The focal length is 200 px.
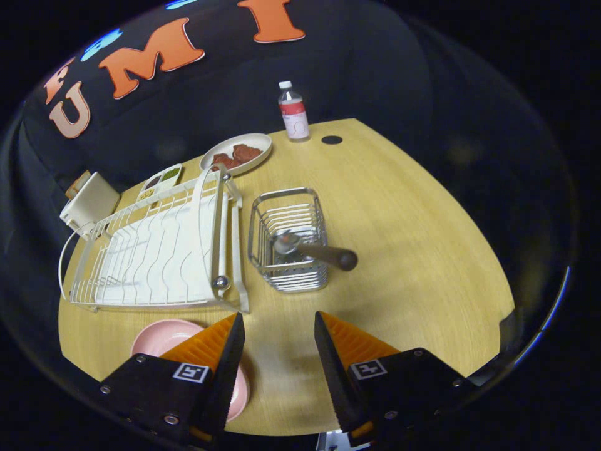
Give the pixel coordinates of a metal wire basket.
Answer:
[289,241]

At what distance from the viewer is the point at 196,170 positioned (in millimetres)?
488

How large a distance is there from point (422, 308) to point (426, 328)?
0.03m

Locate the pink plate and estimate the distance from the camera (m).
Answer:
(163,335), 0.193 m

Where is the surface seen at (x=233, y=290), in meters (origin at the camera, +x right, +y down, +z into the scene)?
(-0.085, 0.096, 0.241)

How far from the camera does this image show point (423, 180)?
319 mm

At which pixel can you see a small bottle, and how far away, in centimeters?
[293, 111], 40.1 centimeters

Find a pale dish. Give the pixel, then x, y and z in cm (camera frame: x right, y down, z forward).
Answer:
(238,153), at (-14.8, -20.4, 46.0)

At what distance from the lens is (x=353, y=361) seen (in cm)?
7.3

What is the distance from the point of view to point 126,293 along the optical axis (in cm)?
25.3

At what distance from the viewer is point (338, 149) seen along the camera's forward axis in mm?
426

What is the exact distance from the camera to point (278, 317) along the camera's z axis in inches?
8.42

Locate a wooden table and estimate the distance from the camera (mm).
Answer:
(407, 250), 243 mm

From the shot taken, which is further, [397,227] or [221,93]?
[221,93]

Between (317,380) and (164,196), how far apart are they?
40.9 cm

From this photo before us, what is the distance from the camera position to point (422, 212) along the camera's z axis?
0.28 m

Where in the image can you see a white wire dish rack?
(159, 254)

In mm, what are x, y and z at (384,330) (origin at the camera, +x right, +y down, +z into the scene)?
(97, 129, 184)

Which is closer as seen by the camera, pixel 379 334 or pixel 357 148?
pixel 379 334

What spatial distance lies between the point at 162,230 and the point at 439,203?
0.51 meters

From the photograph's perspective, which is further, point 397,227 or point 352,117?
point 352,117

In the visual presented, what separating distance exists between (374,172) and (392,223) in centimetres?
13.3

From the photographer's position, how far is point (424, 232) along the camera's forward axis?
0.835 ft
